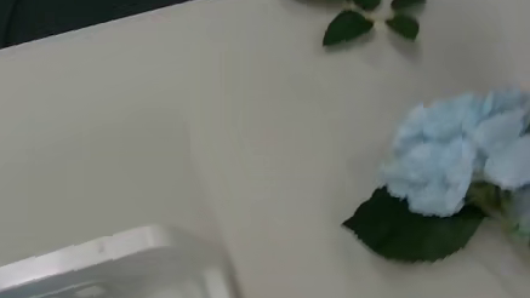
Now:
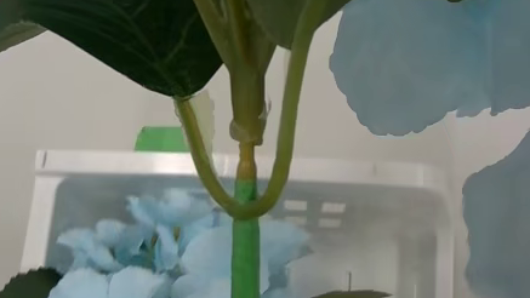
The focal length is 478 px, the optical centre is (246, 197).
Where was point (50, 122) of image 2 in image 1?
out of view
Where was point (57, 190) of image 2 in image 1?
out of view
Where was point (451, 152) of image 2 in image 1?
[204, 193]
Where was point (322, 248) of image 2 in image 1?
out of view
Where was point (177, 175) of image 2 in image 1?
out of view
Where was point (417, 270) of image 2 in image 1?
out of view
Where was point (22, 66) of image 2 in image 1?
out of view
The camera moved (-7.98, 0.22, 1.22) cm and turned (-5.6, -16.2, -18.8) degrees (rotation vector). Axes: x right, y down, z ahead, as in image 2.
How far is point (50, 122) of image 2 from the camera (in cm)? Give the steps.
In image 1: out of view, so can't triangulate
Depth ≈ 43.6 cm
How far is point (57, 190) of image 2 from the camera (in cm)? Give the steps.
In image 1: out of view, so can't triangulate
Depth ≈ 30.0 cm
